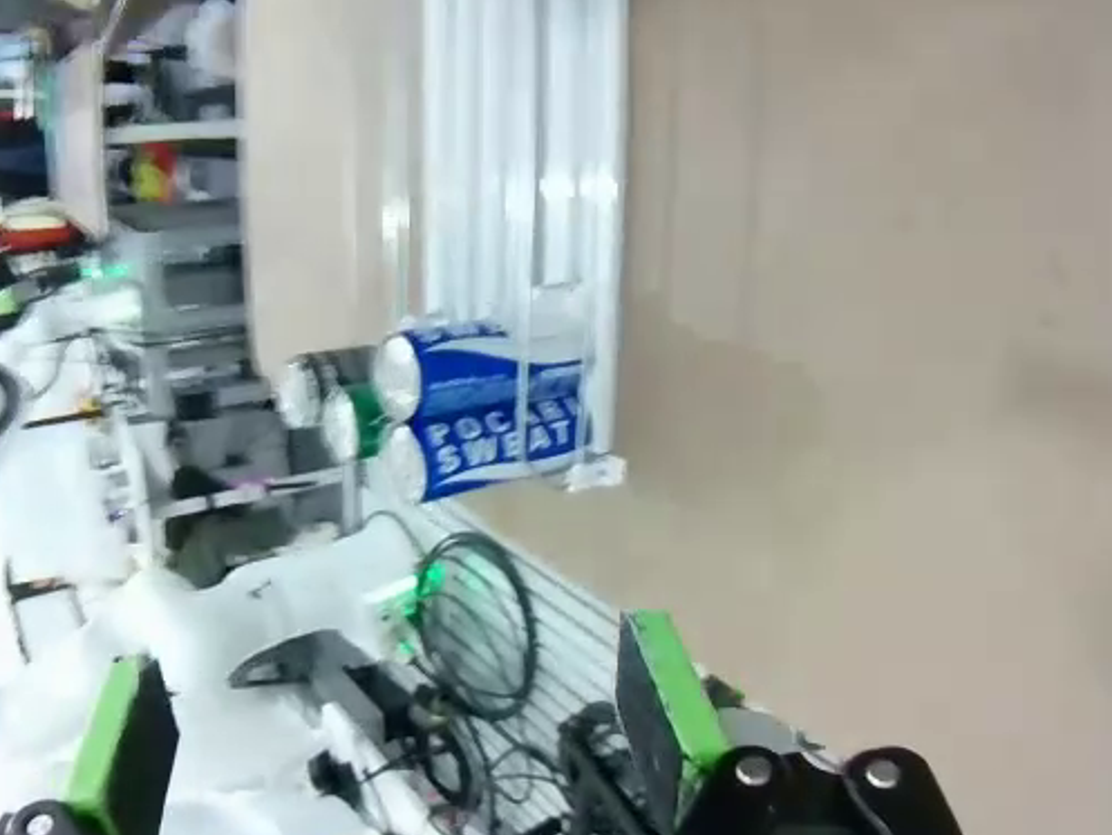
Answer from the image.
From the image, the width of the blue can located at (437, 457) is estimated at 4 cm.
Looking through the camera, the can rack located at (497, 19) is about 53 cm away.
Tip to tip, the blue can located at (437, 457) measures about 13 cm.
